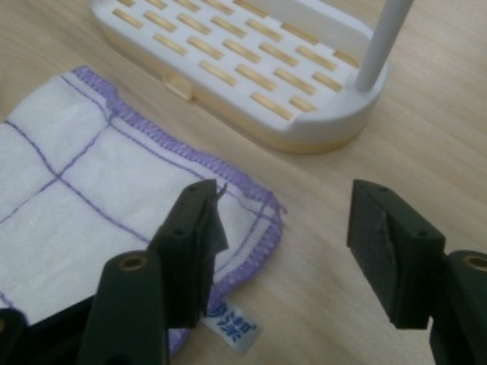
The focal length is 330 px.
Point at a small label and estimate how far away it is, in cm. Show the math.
Pixel: (225, 320)
Edge pixels: (213, 308), (252, 343)
Apparent size = √((252 − 213)² + (343 − 308)²) = 52 px
Physical size ≈ 1.9 cm
Depth = focal length × physical size ÷ apparent size = 330 × 1.9 ÷ 52 = 12.1 cm
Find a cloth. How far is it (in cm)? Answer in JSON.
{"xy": [55, 193], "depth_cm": 14.8}
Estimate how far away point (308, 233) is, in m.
0.136
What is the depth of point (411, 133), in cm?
15.4
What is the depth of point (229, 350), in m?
0.120
